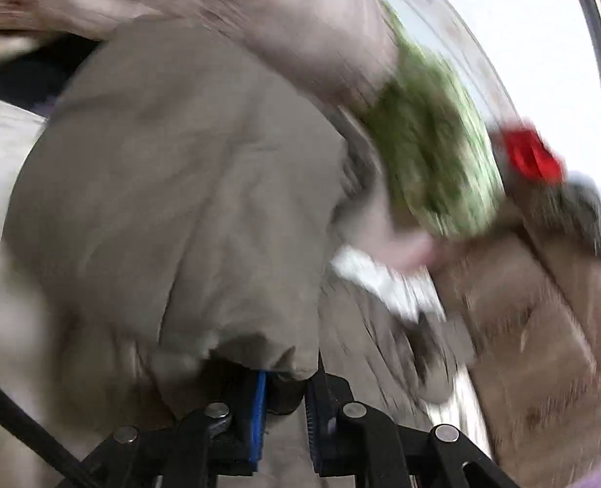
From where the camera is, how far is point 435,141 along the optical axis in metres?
0.515

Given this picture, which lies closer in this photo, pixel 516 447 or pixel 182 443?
pixel 182 443

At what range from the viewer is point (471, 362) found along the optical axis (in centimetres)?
66.0

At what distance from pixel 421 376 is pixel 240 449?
0.438 m

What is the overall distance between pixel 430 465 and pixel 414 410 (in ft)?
1.351

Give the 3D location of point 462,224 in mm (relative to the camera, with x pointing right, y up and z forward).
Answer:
(322, 45, 537)

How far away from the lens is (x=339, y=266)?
0.544 meters

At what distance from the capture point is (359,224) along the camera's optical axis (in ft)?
1.508

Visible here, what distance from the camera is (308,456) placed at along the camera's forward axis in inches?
9.73

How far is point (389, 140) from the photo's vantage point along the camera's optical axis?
57.0 centimetres

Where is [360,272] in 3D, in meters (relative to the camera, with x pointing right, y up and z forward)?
(0.118, -0.055, 0.583)

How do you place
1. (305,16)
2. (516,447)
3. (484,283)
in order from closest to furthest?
(305,16), (516,447), (484,283)

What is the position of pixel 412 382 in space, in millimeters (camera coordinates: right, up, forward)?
(179, -212, 411)

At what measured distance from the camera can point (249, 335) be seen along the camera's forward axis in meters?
0.093

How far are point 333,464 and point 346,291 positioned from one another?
16.18 inches

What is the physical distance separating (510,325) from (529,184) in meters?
0.395

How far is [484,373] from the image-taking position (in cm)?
62.0

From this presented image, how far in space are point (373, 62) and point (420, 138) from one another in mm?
209

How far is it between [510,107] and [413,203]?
65.8cm

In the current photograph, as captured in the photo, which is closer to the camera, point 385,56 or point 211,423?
point 211,423

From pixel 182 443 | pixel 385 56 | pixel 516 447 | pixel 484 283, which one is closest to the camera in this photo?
pixel 182 443

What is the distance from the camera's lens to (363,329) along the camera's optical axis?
439 mm

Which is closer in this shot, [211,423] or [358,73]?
[211,423]
